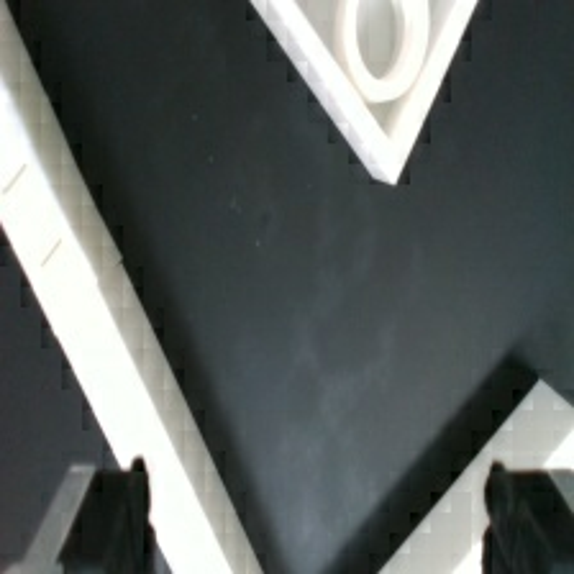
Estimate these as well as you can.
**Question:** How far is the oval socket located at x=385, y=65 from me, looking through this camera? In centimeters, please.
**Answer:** It's 17.9 centimeters away.

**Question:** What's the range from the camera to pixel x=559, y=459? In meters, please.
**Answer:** It's roughly 0.180 meters from the lens.

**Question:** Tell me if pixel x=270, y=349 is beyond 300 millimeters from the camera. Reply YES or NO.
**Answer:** NO

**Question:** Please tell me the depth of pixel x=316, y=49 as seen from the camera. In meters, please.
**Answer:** Depth: 0.153 meters.

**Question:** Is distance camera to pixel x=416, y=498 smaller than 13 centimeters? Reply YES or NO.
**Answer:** NO

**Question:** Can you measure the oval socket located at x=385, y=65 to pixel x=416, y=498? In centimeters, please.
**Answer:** roughly 12.3 centimeters

